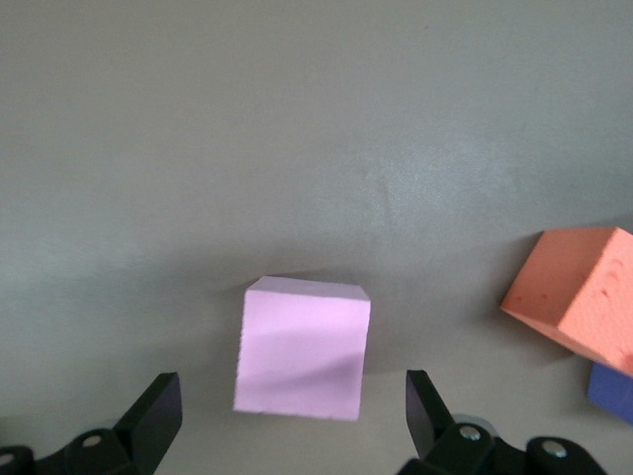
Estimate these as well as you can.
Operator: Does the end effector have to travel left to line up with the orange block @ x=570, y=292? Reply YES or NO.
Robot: NO
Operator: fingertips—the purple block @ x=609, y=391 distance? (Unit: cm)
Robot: 20.1
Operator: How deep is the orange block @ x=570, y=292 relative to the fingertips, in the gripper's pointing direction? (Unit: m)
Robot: 0.035
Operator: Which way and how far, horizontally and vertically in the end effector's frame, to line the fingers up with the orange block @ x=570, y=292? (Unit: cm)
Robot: right: 14.1, up: 2.8
